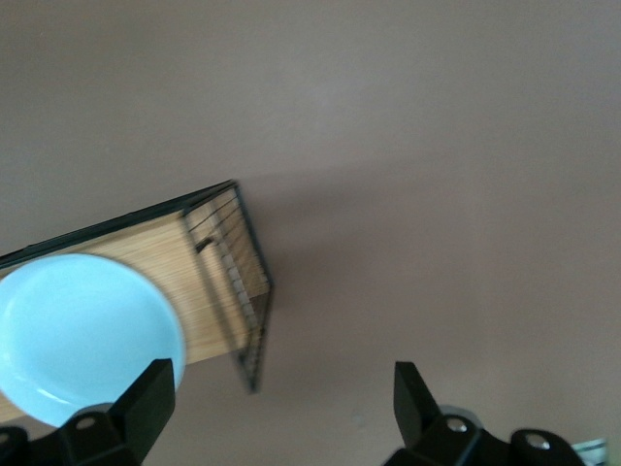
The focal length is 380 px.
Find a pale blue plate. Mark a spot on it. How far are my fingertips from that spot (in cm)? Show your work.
Where the fingertips would meet: pixel (288, 371), depth ≈ 16.4 cm
Pale blue plate: pixel (84, 322), depth ≈ 36.3 cm
Ahead = object depth - fingertip depth = 36.3 - 16.4 = 19.9 cm
Right of the fingertips ≈ -21.1 cm
Down from the fingertips ≈ 2.6 cm
Straight-line distance = sqrt(ahead^2 + right^2 + down^2) = sqrt(19.9^2 + (-21.1)^2 + 2.6^2) = 29.1 cm
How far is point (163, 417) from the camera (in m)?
0.141
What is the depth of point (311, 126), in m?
0.487
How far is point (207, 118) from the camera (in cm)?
47.9
